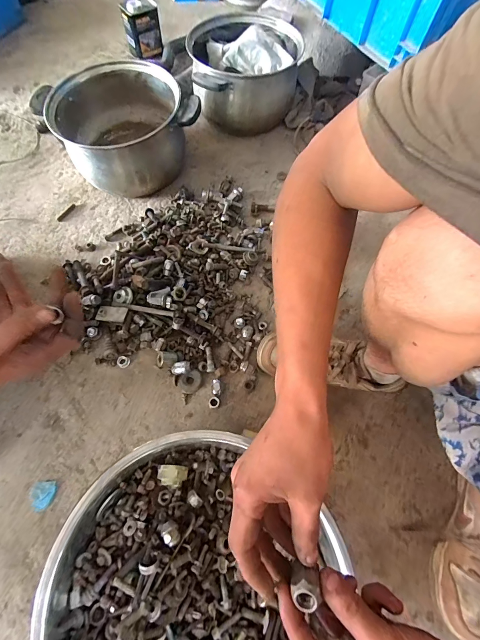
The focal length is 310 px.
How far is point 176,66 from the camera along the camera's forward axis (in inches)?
37.90

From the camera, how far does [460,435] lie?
408 millimetres

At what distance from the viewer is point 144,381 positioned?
564mm

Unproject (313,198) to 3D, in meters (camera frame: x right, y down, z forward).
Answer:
(0.062, -0.104, 0.262)

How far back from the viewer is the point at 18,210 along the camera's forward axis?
2.350 ft

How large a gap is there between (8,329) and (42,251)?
1.642 ft

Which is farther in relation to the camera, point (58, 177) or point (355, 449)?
point (58, 177)

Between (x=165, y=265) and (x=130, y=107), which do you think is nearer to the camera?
(x=165, y=265)

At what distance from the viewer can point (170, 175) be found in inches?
29.59

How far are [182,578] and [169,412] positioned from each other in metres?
0.23

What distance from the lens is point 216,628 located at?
0.36 meters

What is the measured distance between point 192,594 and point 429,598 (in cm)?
34.4

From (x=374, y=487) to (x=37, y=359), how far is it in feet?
1.69

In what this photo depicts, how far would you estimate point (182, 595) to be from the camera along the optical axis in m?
0.37

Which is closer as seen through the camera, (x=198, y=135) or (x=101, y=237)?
(x=101, y=237)

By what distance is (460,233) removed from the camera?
144mm

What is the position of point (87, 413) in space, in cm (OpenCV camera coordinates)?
(-26.6, 16.4, 53.6)

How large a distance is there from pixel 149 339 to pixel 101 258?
0.23 metres

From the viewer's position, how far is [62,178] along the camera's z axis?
2.515 ft

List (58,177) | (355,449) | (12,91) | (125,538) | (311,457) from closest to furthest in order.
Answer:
1. (311,457)
2. (125,538)
3. (355,449)
4. (58,177)
5. (12,91)

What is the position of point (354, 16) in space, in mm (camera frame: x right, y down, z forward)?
(245, -650, 658)

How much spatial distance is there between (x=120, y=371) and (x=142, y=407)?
80 millimetres

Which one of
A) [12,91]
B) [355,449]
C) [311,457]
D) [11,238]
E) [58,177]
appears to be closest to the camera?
[311,457]
